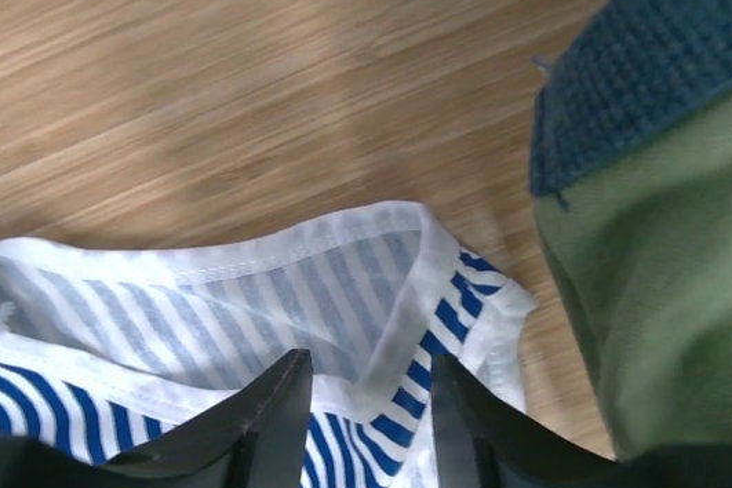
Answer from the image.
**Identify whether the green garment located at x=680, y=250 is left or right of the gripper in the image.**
right

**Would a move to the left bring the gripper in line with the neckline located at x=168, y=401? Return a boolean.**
true

